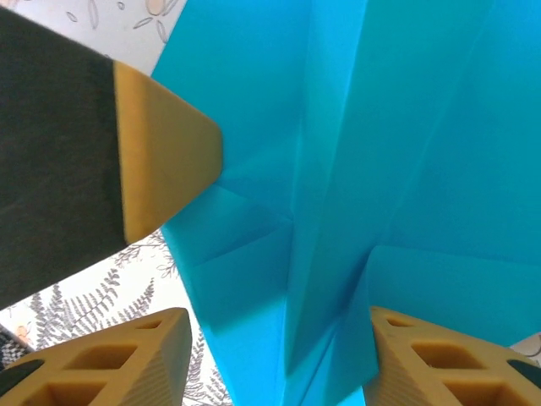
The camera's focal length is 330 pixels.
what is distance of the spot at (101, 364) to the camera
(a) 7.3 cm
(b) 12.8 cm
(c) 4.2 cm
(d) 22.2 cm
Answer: (a) 7.3 cm
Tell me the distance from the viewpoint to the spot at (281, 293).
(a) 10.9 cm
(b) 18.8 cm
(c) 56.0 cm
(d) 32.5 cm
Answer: (a) 10.9 cm
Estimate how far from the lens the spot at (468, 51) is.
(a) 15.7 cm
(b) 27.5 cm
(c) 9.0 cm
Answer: (c) 9.0 cm
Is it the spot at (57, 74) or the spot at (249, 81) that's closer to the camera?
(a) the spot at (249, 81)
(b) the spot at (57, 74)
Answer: (b) the spot at (57, 74)
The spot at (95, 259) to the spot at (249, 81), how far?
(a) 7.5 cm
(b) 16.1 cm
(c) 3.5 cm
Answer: (a) 7.5 cm
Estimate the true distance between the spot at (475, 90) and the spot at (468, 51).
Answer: 1.1 cm
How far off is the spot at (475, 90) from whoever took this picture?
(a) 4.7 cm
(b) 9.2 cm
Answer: (b) 9.2 cm
